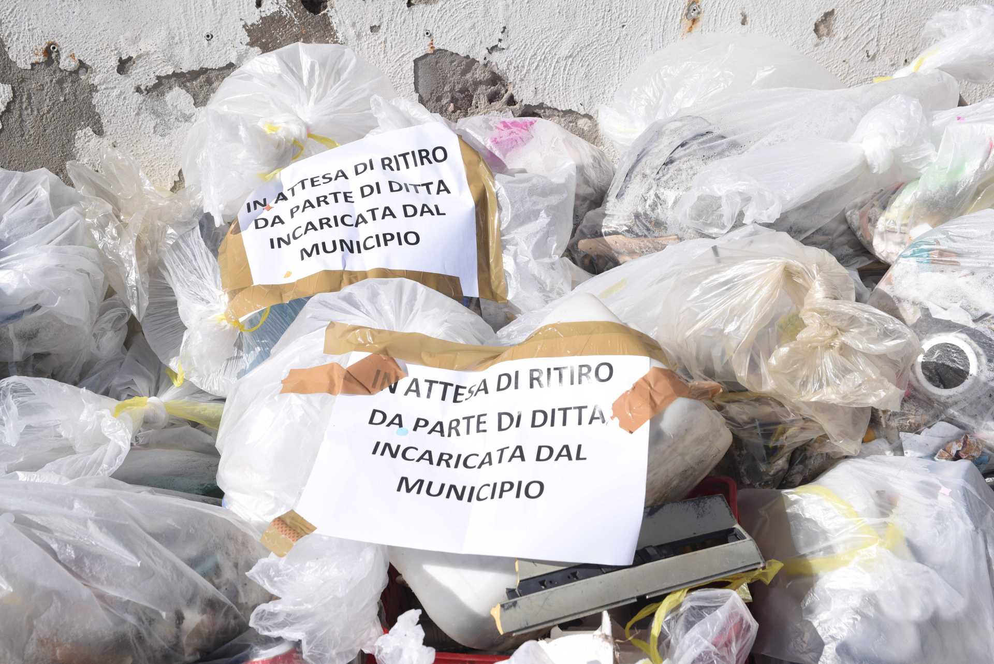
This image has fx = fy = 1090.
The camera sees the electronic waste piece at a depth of 887 millimetres.
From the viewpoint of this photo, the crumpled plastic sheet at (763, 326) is 1003 millimetres away.
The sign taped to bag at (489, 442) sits 944 millimetres from the camera.
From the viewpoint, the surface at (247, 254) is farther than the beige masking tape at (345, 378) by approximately 227 millimetres.
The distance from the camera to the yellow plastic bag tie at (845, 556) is 945 millimetres.
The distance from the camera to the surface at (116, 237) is 1304 millimetres.
